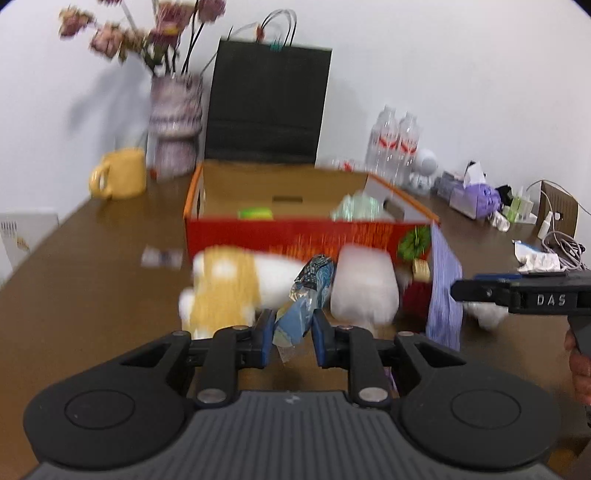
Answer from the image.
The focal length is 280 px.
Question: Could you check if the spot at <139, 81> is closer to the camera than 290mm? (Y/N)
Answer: N

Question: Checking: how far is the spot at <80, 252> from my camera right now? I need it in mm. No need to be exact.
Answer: roughly 295mm

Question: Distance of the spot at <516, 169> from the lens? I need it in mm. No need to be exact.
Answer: roughly 812mm

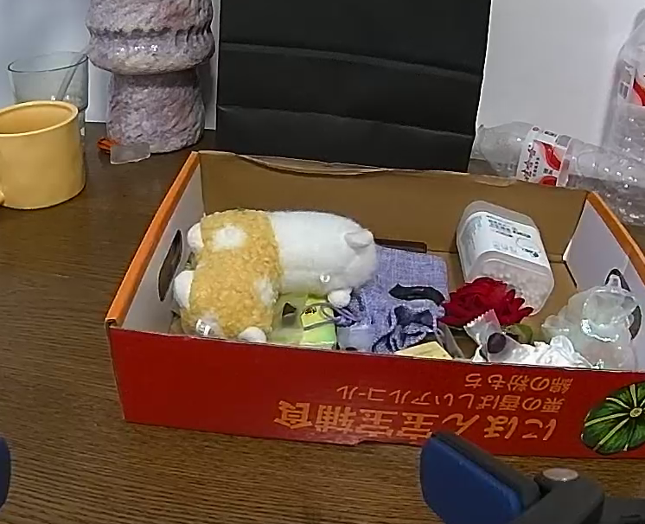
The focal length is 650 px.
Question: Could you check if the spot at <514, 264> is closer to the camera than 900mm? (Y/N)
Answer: Y

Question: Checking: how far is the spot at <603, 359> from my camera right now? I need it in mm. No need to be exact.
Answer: roughly 374mm

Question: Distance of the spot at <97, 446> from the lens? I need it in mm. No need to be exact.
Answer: roughly 329mm

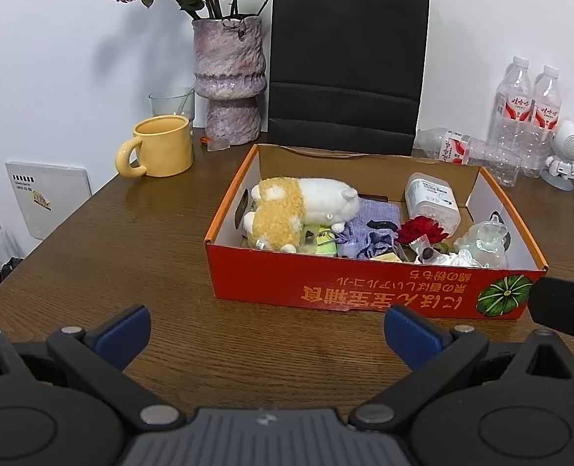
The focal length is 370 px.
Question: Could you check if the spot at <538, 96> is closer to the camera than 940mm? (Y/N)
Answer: Y

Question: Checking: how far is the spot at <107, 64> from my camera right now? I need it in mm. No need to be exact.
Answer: roughly 742mm

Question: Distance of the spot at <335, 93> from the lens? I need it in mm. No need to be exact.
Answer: roughly 574mm

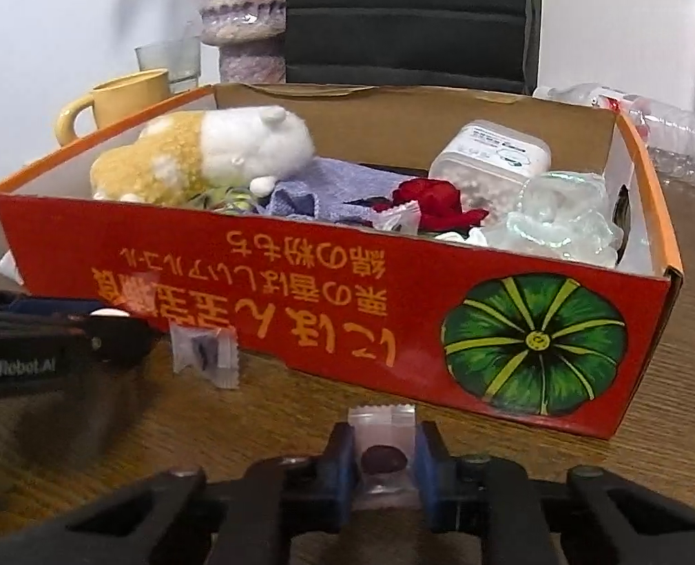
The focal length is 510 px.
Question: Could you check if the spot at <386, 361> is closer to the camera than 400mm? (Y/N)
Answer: Y

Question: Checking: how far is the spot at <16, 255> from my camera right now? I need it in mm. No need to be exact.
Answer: roughly 258mm

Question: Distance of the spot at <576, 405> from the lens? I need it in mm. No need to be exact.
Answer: roughly 158mm

